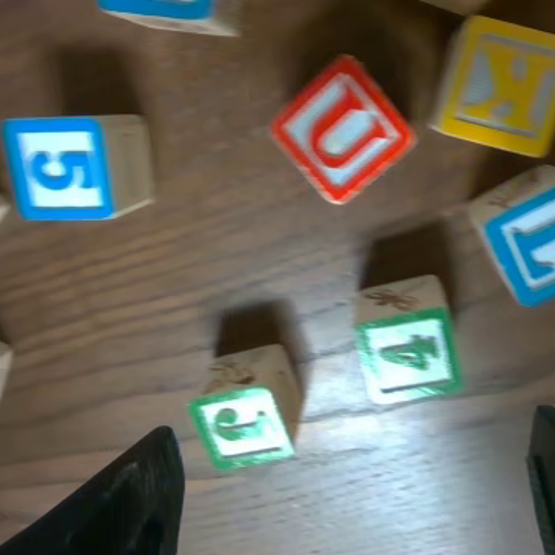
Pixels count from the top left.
[request] Which side of the photo is the blue-framed cube located at (538, 216) not on, right or left?
[reply] Left
[request] Reading the photo as a north-up map, which of the yellow cube located at (515, 62) or the blue-framed cube located at (538, 216) would you reach first when walking in from its northern edge?
[reply] The yellow cube
